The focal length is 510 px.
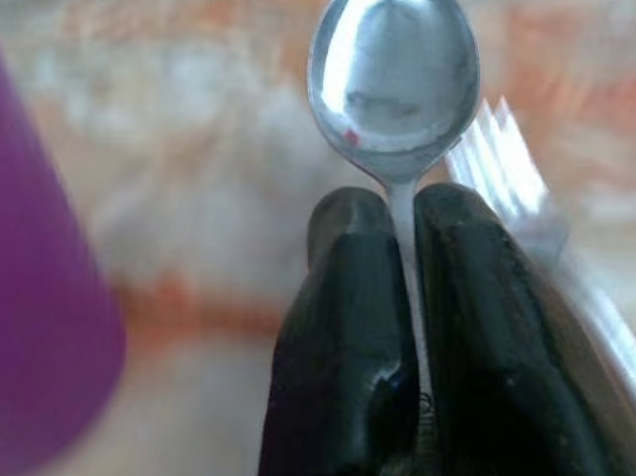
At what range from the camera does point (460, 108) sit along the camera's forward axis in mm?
117

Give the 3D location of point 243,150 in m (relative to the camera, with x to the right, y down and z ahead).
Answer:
(-0.029, -0.034, 0.196)

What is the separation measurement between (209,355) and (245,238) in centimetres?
4.3

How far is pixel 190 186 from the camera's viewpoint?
0.609 feet

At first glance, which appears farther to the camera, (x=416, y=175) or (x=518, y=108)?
(x=518, y=108)

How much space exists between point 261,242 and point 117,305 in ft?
0.150

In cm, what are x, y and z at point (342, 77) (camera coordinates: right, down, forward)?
(0.6, -3.7, 11.7)

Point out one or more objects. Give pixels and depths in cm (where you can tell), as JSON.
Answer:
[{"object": "fork", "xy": [530, 193]}, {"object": "spoon", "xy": [394, 58], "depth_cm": 11.5}]

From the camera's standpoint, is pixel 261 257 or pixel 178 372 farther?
pixel 261 257

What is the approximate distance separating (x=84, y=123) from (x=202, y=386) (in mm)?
144

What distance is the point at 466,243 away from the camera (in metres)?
0.070

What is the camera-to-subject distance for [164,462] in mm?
119

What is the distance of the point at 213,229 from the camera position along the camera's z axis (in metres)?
0.170

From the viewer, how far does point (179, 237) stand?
0.170 metres

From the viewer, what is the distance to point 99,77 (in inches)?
9.68

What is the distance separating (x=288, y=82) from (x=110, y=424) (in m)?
0.154

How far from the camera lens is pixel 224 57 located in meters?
0.245

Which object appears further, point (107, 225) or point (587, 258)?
point (107, 225)
